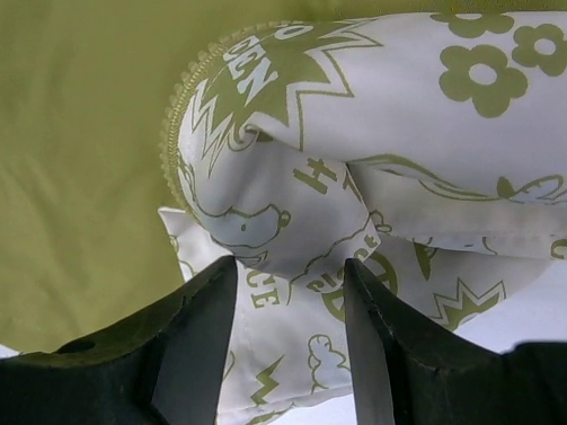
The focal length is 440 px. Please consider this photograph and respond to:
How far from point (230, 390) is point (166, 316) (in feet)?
0.315

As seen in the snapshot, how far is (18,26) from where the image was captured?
0.503ft

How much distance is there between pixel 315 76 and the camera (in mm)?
93

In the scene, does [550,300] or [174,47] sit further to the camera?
[550,300]

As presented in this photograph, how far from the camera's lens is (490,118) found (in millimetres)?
89

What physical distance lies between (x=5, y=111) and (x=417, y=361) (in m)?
0.168

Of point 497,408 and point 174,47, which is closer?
point 497,408

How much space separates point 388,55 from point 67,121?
123 millimetres

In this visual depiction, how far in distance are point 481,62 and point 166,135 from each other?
10.9cm

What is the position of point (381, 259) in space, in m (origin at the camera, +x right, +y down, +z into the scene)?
(0.039, 0.019, 0.175)

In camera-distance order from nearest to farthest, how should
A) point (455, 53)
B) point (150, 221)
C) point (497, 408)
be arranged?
point (497, 408), point (455, 53), point (150, 221)

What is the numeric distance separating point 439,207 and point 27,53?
150mm

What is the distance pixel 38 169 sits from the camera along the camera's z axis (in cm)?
17.2

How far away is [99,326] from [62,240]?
0.044 metres

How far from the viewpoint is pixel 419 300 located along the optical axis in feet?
0.555

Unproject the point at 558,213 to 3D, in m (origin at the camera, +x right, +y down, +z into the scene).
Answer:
(0.085, 0.000, 0.132)

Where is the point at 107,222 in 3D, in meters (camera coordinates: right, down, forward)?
(-0.070, 0.004, 0.180)

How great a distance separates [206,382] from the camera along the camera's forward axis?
0.108 meters

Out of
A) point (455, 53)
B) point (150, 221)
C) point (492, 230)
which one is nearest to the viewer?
point (455, 53)

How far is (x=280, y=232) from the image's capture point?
0.431 feet

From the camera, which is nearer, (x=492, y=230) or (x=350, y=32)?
(x=350, y=32)

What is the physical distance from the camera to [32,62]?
15.7 centimetres

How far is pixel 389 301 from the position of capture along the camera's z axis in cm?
10.2
